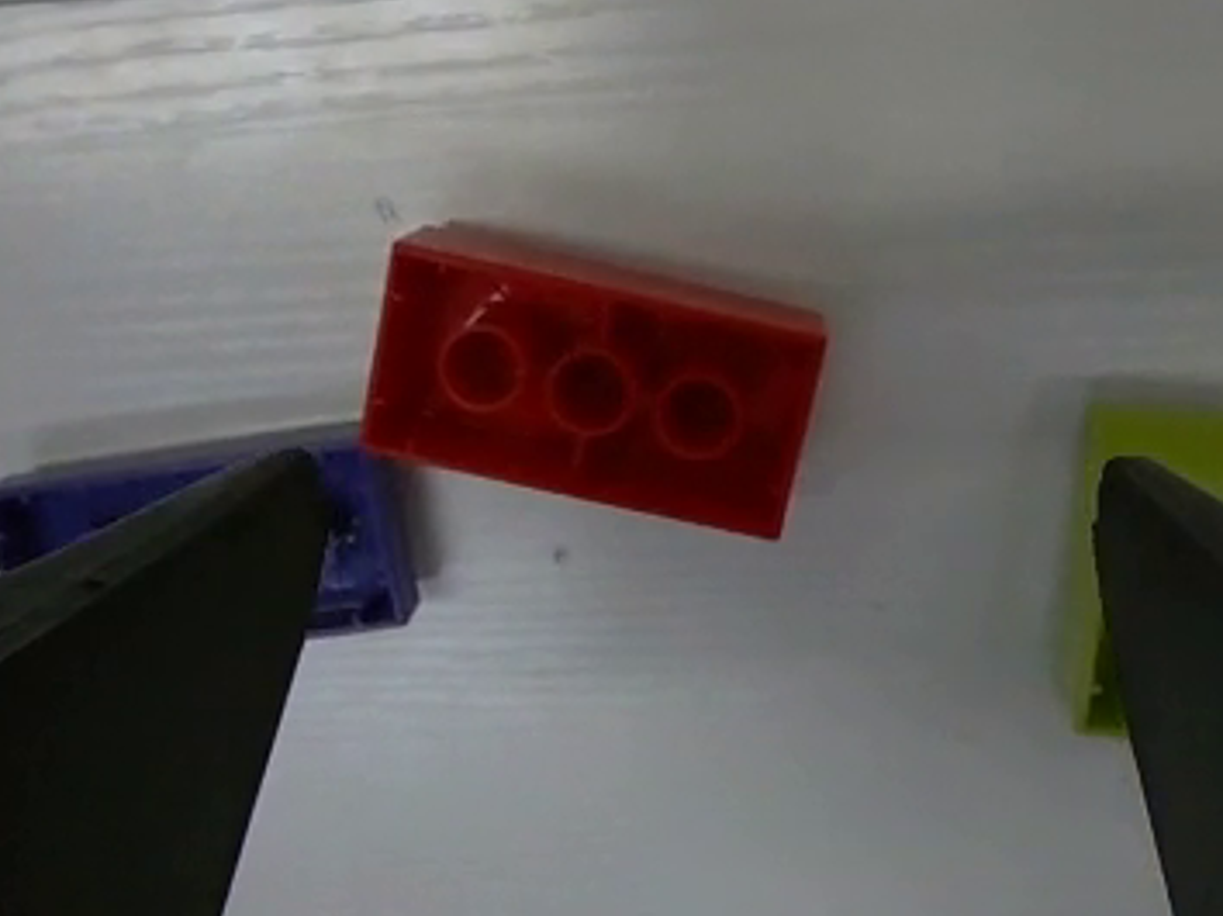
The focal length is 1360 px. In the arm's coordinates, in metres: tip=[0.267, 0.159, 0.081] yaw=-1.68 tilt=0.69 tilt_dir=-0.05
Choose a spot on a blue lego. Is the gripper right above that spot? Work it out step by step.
Blue lego: pixel (53, 509)
Where the gripper would land: (733, 381)
Error right in the image ≈ -0.110 m
Error up in the image ≈ -0.026 m
Image right, in the arm's axes = (cos(yaw), sin(yaw)) = (cos(-1.68), sin(-1.68)) = (-0.109, -0.994)
Image up, in the arm's axes = (-sin(yaw), cos(yaw)) = (0.994, -0.109)
Move = error right × image right + error up × image up = -0.110 × (-0.109, -0.994) + (-0.026) × (0.994, -0.109) = (-0.014, 0.112) m
Target = tip + move = (0.267, 0.159) + (-0.014, 0.112) = (0.253, 0.271) m
Length of the move = √((-0.014)² + 0.112²) = 0.113 m
Lined up (within 0.02 m)? 0.113 ≥ 0.02, so no
